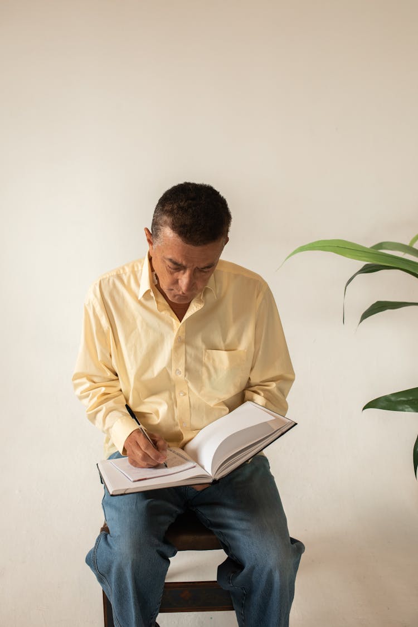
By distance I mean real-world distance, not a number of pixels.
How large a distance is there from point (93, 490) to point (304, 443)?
0.70 meters

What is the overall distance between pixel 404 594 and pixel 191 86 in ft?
5.31

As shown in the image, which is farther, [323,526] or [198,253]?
[323,526]

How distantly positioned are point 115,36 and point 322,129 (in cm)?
68

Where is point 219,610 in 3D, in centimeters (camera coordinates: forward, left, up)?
(144, -2, -69)

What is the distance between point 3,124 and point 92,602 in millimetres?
1405

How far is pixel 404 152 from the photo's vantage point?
1.93 metres

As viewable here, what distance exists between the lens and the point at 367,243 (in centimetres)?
196

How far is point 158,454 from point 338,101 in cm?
123

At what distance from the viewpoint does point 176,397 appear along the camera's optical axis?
1.48 meters

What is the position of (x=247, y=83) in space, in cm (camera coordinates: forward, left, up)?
(189, -12, 70)

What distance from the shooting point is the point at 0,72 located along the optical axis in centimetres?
183

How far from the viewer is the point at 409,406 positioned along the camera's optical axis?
1466mm

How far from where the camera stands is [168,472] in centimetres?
124

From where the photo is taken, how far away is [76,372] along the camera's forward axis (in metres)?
1.49

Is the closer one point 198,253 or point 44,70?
point 198,253

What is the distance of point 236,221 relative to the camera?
194 centimetres

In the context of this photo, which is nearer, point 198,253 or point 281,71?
point 198,253

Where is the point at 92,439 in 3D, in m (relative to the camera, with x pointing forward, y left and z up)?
(2.00, 0.37, -0.41)

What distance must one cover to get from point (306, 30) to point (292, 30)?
0.13 feet

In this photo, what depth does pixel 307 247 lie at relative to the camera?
1.40 meters
